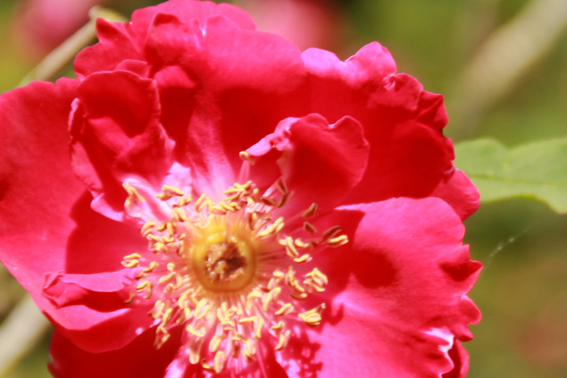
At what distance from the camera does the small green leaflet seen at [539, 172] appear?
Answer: 203 millimeters
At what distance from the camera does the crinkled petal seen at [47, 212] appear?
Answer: 192 millimeters
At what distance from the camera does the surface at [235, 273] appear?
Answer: 221 millimeters
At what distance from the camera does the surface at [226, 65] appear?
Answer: 191 millimeters
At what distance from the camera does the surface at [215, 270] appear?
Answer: 219 millimeters
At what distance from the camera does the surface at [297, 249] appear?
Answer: 213 millimeters
